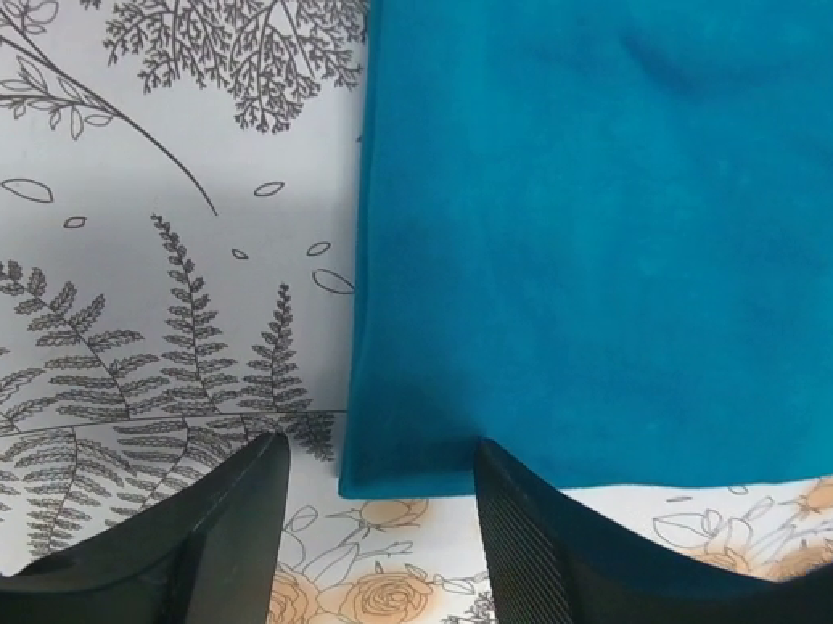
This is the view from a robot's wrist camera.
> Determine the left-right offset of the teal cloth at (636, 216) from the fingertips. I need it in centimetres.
5.2 cm to the right
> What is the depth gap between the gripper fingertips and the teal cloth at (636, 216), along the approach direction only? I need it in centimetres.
2.3 cm
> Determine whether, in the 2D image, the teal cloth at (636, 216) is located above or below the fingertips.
above
